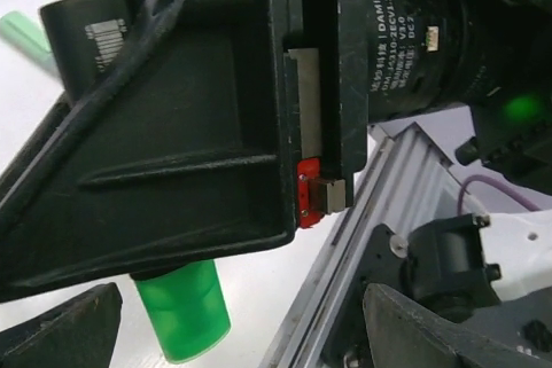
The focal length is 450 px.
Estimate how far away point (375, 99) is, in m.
0.146
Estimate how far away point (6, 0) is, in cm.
38.1
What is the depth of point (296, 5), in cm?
10.7
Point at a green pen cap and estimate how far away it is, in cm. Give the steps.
Location: (183, 299)
Edge pixels: (152, 323), (224, 301)
Apparent size = sqrt((224 - 152)**2 + (323 - 301)**2) = 75 px
Physical size ~ 2.4 cm
Distance = focal length * physical size / apparent size = 450 * 2.4 / 75 = 14.4 cm
